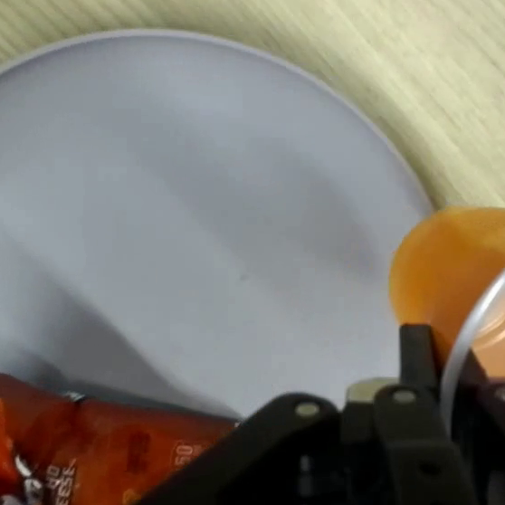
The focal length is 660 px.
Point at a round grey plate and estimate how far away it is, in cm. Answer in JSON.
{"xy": [149, 210], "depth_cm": 29.5}
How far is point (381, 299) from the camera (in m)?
0.313
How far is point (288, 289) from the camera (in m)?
0.309
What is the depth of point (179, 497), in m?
0.098
